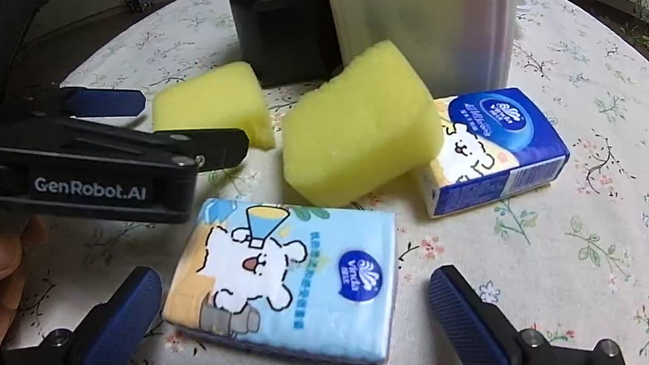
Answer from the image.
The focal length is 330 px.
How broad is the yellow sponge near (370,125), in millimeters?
Probably around 64 mm.

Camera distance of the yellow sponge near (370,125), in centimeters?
Roughly 11.7 cm.

